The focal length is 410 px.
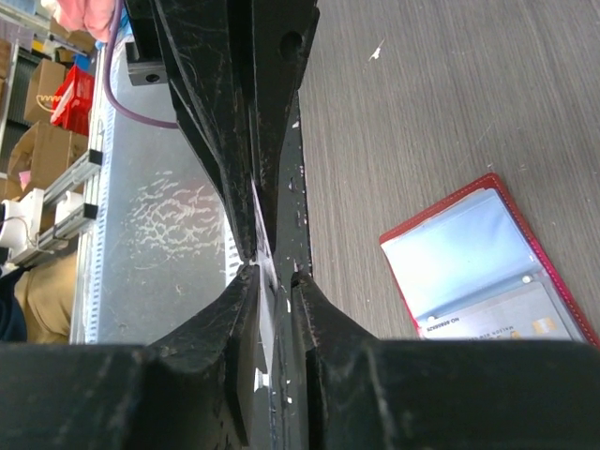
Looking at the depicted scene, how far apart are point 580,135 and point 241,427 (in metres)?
0.290

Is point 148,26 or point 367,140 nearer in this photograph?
point 148,26

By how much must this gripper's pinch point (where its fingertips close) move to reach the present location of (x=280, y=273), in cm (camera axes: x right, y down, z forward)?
(-1.1, 3.1, 27.6)

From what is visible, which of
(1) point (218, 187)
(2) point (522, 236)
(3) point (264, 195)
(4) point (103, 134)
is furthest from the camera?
(4) point (103, 134)

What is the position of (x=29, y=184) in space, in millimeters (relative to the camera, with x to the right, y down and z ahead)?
(-1712, -258, 2478)

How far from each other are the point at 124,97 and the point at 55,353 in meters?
0.861

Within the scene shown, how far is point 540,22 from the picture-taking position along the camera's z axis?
305mm

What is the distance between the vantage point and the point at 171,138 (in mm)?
628

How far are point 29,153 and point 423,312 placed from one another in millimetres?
3151

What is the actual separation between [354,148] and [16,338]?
941 mm

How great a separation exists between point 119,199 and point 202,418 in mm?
728

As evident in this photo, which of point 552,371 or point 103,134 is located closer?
point 552,371

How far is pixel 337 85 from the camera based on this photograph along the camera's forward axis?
0.425 metres

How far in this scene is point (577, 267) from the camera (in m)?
0.260

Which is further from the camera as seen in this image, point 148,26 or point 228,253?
point 228,253

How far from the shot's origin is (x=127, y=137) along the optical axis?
0.741m

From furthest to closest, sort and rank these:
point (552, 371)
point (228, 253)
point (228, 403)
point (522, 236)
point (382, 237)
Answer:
1. point (228, 253)
2. point (382, 237)
3. point (522, 236)
4. point (228, 403)
5. point (552, 371)

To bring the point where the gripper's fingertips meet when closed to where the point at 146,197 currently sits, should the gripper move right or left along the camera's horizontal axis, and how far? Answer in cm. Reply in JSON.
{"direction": "left", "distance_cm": 23.7}

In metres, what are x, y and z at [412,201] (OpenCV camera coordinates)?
(0.093, -0.020, 0.344)

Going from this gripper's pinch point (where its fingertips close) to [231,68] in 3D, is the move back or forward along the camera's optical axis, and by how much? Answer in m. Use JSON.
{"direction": "back", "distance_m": 0.022}

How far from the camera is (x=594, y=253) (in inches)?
10.06

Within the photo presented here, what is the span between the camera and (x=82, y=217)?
745mm

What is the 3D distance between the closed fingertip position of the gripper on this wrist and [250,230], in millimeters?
21

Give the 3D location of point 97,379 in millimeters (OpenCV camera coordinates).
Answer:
(-16, 13, 32)

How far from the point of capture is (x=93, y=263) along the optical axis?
728 millimetres

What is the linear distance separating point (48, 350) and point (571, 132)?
1.068ft

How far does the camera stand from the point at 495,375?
0.034m
